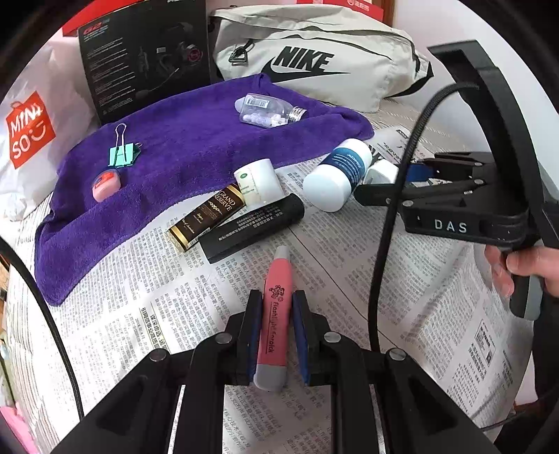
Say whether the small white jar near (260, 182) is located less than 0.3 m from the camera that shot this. yes
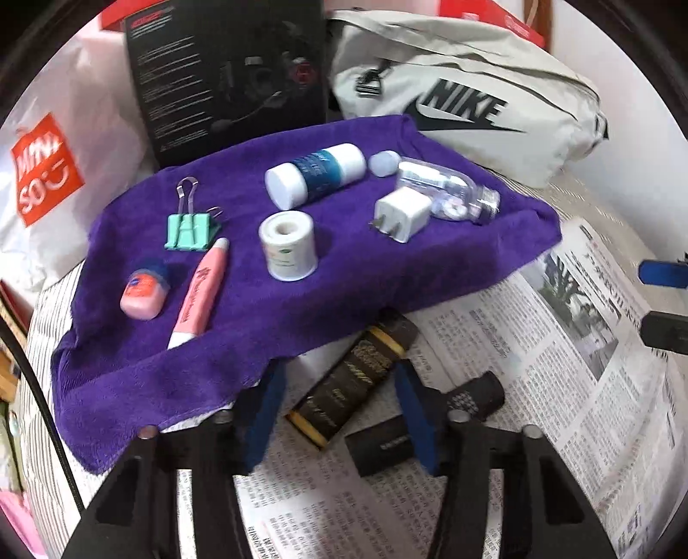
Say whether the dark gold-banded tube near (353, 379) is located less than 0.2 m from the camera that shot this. yes
